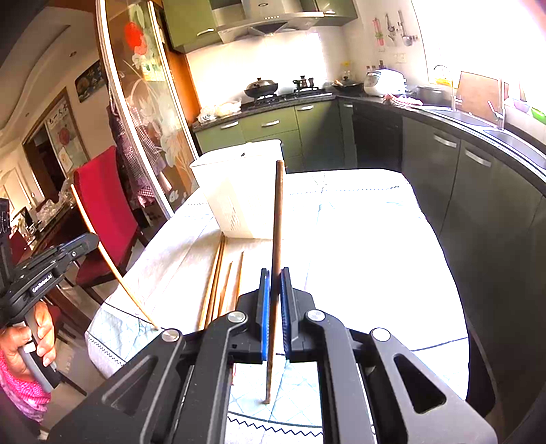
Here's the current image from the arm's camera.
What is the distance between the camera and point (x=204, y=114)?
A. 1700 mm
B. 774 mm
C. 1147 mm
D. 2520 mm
A
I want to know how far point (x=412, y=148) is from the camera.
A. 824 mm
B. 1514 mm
A
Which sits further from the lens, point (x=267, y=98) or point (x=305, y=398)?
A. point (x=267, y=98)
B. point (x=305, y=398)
A
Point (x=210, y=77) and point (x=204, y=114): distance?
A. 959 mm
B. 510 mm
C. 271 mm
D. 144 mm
B
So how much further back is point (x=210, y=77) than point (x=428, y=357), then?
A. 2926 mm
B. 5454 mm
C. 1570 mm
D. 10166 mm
C
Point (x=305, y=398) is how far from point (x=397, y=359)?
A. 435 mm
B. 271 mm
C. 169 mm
C
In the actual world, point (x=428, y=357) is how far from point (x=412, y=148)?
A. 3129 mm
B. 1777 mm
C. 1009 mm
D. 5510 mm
C
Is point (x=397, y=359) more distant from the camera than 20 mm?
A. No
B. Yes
B
